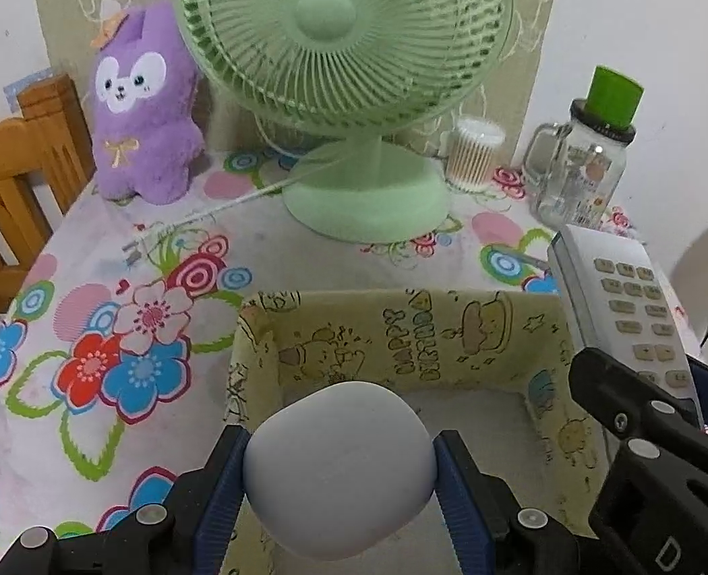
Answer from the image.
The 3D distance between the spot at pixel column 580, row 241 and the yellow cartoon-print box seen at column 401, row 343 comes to 118 millimeters.
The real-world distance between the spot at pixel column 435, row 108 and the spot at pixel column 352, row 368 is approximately 187 millimeters.
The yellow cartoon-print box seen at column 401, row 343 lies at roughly 227 millimeters from the camera.
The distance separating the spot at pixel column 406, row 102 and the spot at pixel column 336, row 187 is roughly 154 millimeters.
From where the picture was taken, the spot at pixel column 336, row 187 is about 400 millimeters away.
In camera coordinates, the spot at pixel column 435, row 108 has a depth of 271 millimeters.
